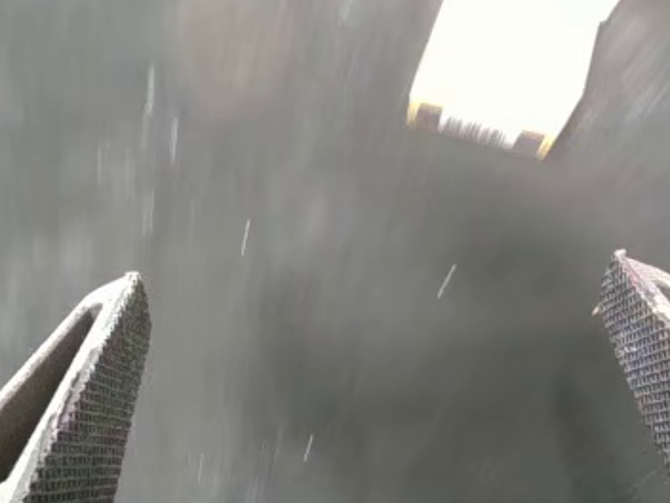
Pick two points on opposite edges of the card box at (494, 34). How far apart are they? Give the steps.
Physical size ~ 6.6 cm
Opposite edges: (439, 14), (587, 70)
Apparent size = sqrt((587 - 439)**2 + (70 - 14)**2) = 158 px
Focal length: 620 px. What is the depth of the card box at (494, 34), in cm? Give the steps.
Distance = focal length * physical size / apparent size = 620 * 6.6 / 158 = 25.9 cm
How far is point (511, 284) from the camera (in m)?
0.22
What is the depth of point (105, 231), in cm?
23.7
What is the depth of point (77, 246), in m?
0.23
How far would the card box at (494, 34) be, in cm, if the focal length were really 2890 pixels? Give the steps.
Distance = focal length * physical size / apparent size = 2890 * 6.6 / 158 = 120.7 cm
